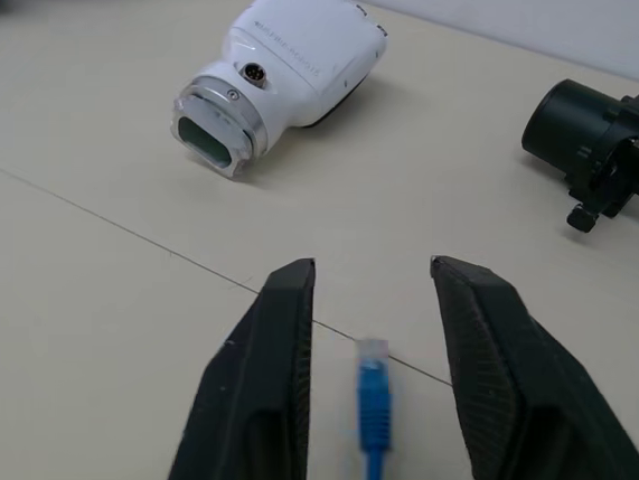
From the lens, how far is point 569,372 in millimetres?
61

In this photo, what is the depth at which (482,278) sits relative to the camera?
8.0 centimetres

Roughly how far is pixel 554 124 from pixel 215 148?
19.1 cm

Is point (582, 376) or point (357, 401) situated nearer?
point (582, 376)

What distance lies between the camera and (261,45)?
0.796 ft

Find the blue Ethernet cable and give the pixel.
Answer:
(373,395)

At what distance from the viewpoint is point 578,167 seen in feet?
0.791

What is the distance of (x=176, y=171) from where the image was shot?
0.886 ft

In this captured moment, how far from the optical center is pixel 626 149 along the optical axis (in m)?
0.226

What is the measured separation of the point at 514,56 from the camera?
1.327 ft

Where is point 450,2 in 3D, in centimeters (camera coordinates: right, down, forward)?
(12.6, -22.9, 41.8)

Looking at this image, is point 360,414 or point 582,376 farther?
point 360,414

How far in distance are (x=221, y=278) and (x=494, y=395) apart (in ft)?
0.563

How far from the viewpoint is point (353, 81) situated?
10.80 inches

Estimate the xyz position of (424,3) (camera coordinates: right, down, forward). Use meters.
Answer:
(0.104, -0.234, 0.430)

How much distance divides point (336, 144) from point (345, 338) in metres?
0.145

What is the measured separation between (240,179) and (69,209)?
0.093 m

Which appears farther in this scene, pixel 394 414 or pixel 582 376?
pixel 394 414
